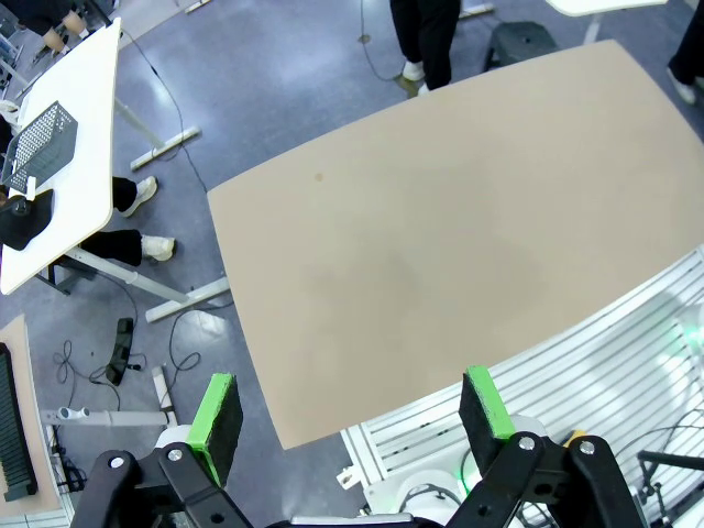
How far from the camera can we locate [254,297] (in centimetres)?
78.7

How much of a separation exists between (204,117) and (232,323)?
128.4 centimetres

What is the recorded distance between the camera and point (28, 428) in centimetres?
80.5

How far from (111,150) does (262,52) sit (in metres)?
1.599

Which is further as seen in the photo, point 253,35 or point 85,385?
point 253,35

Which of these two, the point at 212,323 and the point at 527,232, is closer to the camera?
the point at 527,232

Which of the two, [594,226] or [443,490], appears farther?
[594,226]

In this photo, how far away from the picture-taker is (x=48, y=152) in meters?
1.002

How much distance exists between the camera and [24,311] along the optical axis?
205.1cm

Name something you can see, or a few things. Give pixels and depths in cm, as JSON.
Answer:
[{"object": "tan table", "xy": [441, 231], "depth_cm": 75.4}]

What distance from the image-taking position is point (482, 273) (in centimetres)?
71.5

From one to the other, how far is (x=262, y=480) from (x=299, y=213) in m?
1.265

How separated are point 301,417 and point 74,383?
1.888m

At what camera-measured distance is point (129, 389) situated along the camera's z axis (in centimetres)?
174.6

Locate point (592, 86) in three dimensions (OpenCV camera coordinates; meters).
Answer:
(0.600, -0.460, 0.790)

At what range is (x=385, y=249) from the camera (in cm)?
76.5

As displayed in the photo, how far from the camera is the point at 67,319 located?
1949mm

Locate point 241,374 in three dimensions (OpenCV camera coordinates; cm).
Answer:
(-48.4, 45.6, 167.7)
